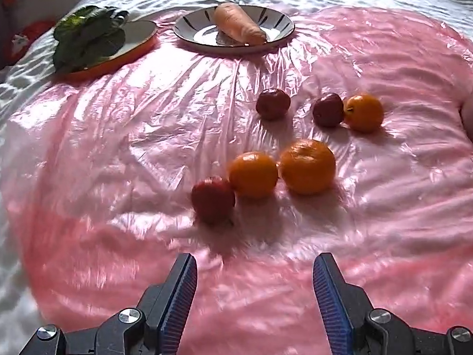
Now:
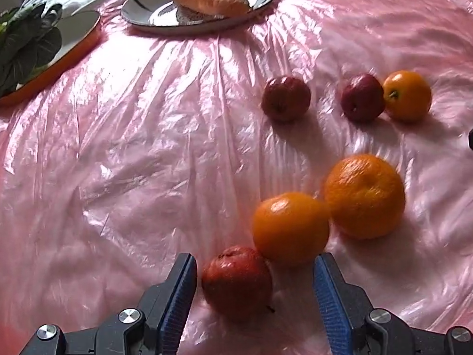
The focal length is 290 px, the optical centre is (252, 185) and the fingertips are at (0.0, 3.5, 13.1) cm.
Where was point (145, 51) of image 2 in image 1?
[187, 60]
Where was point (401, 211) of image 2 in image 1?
[330, 179]
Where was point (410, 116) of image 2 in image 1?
[363, 126]
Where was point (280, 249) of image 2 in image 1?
[243, 183]
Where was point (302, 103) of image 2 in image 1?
[282, 107]
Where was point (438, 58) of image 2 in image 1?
[407, 90]
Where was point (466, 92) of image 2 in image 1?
[425, 117]
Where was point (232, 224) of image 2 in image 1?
[220, 170]
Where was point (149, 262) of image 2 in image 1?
[164, 179]
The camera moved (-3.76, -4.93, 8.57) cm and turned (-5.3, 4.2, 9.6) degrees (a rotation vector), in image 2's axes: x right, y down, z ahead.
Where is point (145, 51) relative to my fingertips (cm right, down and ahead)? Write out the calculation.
Same point in image 1: (187, 60)
Lens distortion: too large to triangulate
Depth ≈ 23.3 cm
Right of the camera ≈ -9.9 cm
Down from the camera ≈ -12.4 cm
Offset = (right, down, depth) − fingertips = (-9.9, -12.4, 23.3) − (0.0, 3.5, 13.1) = (-9.9, -15.9, 10.2) cm
Between the fingers? no
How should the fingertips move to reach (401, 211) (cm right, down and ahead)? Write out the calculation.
Same point in image 1: (330, 179)
Lens distortion: too large to triangulate
Depth ≈ 13.6 cm
Right of the camera ≈ 7.7 cm
Down from the camera ≈ 1.3 cm
Offset = (right, down, depth) − fingertips = (7.7, 1.3, 13.6) − (0.0, 3.5, 13.1) = (7.7, -2.2, 0.5) cm
Between the fingers? no
